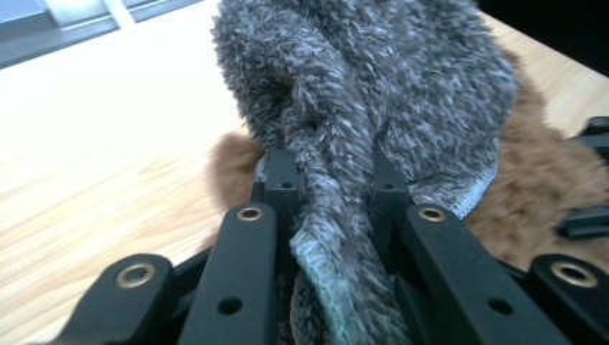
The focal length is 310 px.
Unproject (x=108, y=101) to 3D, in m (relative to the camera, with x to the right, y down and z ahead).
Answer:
(-0.196, -0.071, 0.310)

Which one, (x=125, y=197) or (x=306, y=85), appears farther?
(x=125, y=197)

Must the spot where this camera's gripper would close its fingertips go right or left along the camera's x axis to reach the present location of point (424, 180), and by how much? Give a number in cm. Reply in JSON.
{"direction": "right", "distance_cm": 4.3}

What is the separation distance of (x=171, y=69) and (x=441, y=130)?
0.310m

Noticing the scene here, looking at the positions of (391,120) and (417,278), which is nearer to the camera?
(417,278)

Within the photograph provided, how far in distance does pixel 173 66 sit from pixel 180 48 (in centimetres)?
3.3

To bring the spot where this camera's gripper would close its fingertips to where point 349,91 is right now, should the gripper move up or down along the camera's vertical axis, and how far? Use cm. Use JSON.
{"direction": "up", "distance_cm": 2.1}

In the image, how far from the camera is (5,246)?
22.8 centimetres

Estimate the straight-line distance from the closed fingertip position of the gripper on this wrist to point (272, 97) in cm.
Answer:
3.1

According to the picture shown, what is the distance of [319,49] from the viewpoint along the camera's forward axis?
10.3 centimetres

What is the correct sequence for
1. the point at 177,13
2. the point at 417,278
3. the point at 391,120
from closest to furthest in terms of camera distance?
1. the point at 417,278
2. the point at 391,120
3. the point at 177,13

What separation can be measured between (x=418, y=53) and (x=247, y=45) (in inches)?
2.65

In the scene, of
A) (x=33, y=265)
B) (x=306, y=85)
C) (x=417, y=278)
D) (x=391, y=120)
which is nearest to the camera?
(x=417, y=278)

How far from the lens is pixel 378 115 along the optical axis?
0.373 feet

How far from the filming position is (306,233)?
0.258ft

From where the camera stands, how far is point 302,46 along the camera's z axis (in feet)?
0.336

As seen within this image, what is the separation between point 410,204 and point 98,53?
39.7cm

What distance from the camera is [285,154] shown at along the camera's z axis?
0.331ft

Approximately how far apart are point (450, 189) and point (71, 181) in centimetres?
28.8

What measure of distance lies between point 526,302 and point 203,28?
1.384 feet

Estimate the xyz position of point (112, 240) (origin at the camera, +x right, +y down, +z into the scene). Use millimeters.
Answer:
(-145, 51, 234)

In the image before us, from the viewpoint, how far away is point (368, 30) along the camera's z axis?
0.116 metres

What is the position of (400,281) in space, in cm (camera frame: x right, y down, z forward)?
(2.4, 2.7, 7.7)

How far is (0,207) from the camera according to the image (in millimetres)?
244

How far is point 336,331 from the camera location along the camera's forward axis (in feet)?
0.230

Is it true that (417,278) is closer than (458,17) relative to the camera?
Yes

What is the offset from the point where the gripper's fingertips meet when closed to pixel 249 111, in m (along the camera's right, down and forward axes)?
(-0.027, -0.020, 0.016)
